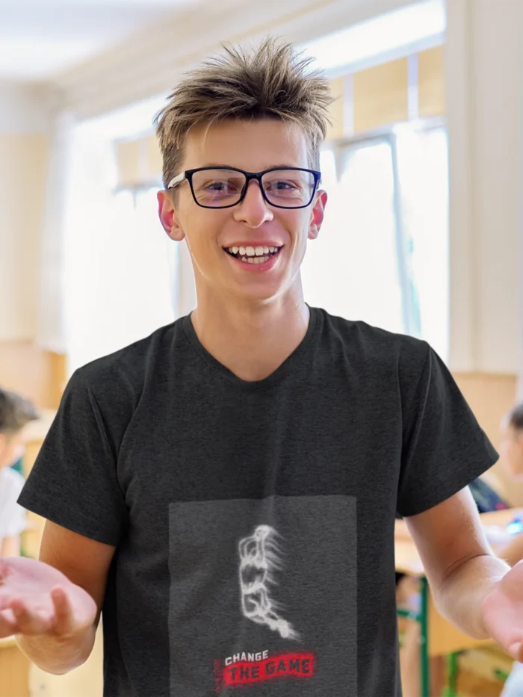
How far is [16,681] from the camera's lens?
2484 mm

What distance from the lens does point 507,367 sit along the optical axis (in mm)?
3832

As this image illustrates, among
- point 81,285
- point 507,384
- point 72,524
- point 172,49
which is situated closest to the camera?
point 72,524

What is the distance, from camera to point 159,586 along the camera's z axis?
1080 millimetres

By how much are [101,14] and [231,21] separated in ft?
2.86

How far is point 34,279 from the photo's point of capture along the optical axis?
26.1 feet

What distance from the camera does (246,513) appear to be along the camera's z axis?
1077 mm

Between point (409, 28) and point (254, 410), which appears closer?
point (254, 410)

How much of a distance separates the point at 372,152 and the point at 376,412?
4107 millimetres

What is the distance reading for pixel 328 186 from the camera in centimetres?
520

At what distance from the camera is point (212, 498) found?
42.5 inches

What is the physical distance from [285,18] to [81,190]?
3.14m

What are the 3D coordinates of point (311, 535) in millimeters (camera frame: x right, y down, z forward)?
(63, 239, 1077)

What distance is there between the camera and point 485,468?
113 cm

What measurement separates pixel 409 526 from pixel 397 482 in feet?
0.38

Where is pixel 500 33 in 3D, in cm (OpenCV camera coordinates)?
(108, -141, 379)

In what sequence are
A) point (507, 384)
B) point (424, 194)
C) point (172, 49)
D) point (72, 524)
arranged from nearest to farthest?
point (72, 524) → point (507, 384) → point (424, 194) → point (172, 49)

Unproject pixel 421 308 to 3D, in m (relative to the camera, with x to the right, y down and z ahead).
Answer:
(0.92, -0.23, 4.86)

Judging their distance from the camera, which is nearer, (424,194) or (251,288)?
(251,288)

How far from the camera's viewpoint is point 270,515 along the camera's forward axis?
107 centimetres

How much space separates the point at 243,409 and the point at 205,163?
1.08 feet

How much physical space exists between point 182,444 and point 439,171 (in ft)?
12.8

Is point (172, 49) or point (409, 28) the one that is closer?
point (409, 28)
